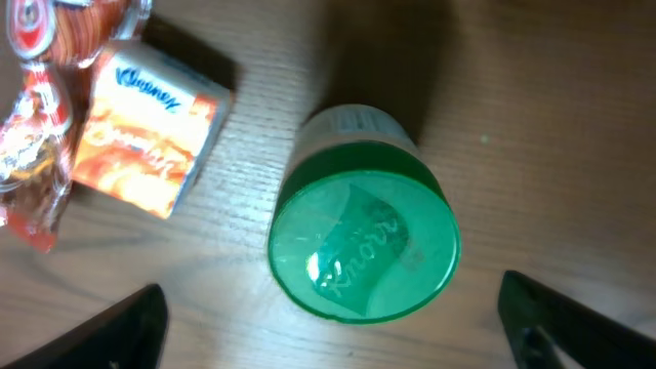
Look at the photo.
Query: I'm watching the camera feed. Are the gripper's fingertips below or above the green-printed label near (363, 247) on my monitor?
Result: The gripper's fingertips appear below the green-printed label near (363, 247) in the camera image.
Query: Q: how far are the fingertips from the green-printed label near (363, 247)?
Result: The gap is 20 mm.
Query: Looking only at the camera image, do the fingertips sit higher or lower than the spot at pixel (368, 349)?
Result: In the camera image, the fingertips appear higher than the spot at pixel (368, 349).
